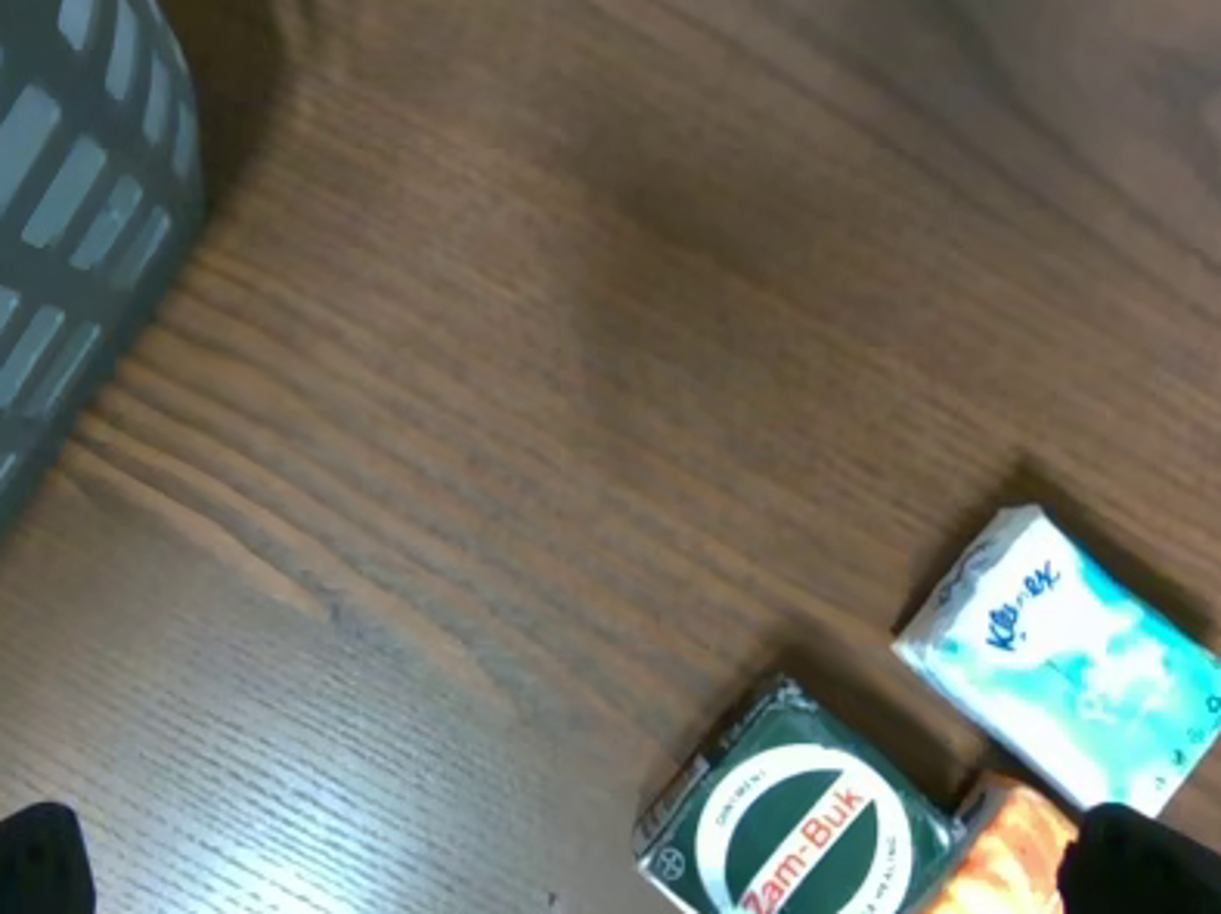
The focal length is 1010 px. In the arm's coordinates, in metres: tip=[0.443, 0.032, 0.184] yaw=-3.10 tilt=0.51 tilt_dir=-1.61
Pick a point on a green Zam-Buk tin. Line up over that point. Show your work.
Green Zam-Buk tin: pixel (791, 838)
Going straight down, the gripper lands at: (534, 663)
Error right in the image ~ 0.066 m
Error up in the image ~ -0.042 m
Image right, in the arm's axes = (cos(yaw), sin(yaw)) = (cos(-3.10), sin(-3.10)) = (-0.999, -0.042)
Image up, in the arm's axes = (-sin(yaw), cos(yaw)) = (0.042, -0.999)
Move = error right * image right + error up * image up = 0.066 * (-0.999, -0.042) + (-0.042) * (0.042, -0.999) = (-0.068, 0.039) m
Target = tip + move = (0.443, 0.032) + (-0.068, 0.039) = (0.375, 0.071) m
Distance to move = sqrt((-0.068)**2 + 0.039**2) = 0.078 m
Lined up already (within 0.02 m)? 0.078 >= 0.02, so no
